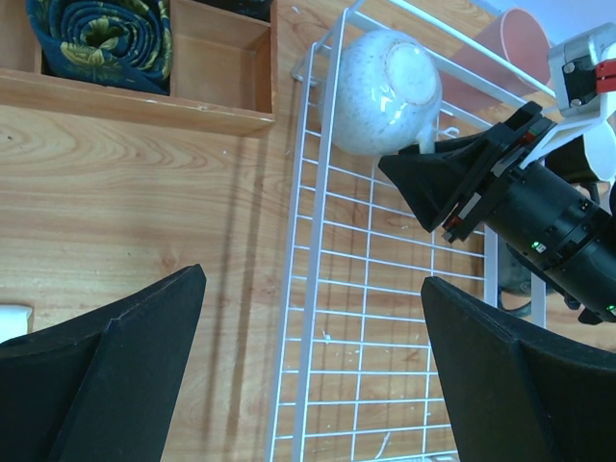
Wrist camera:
> Estimate how far the rolled dark cloth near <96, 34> sits to the left or right of the gripper tips. I need it in metres. Use a full sentence.
For the fingers to line up with the rolled dark cloth, the hand should shift 0.165 metres to the left.
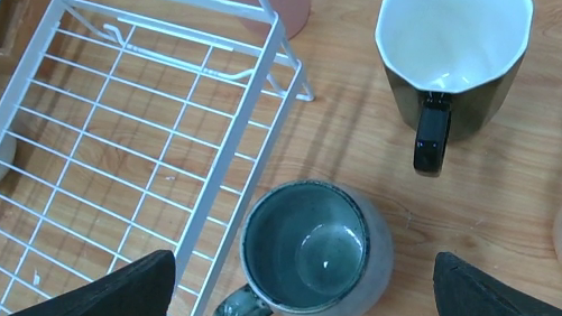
> Estimate how far the black mug near <453, 42> sits to the left or right of the gripper tips. I need it in metres. Use a full sentence.
For the fingers to line up with the black mug near <453, 42>, the hand should shift 0.099 metres to the right.
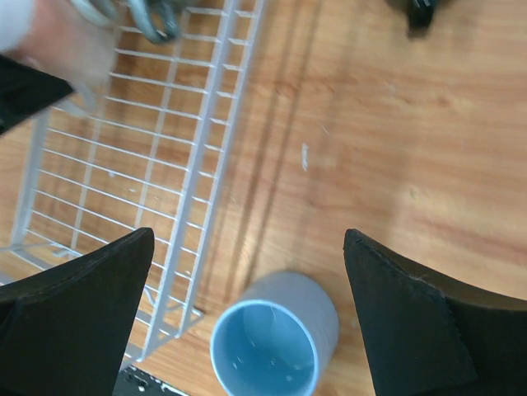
> Estimate how far the light blue mug near <276, 342> sits to the left or right of the gripper tips. I need it in metres. Use a full sentence.
For the fingers to line up with the light blue mug near <276, 342>, the hand should shift 0.022 metres to the right.
